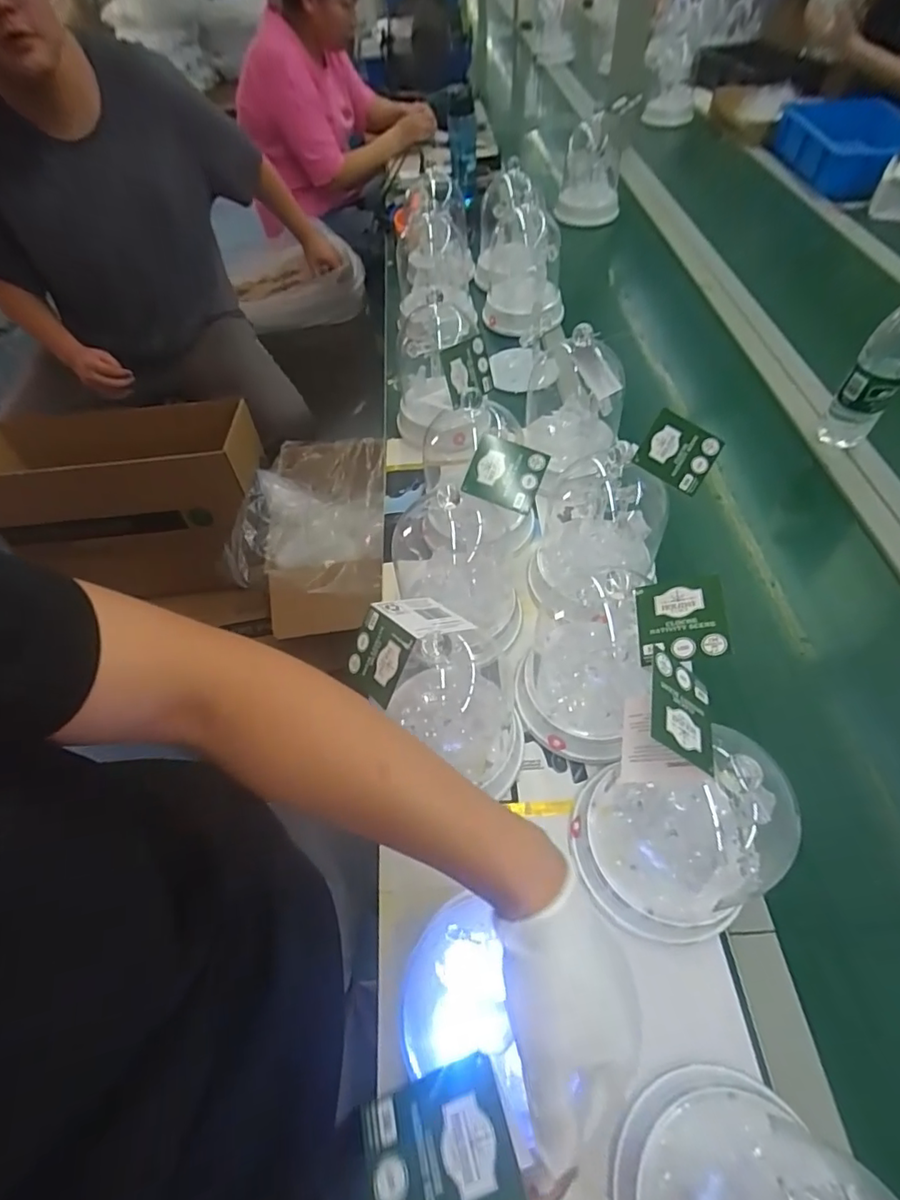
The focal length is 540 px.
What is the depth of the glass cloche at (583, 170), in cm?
136.2
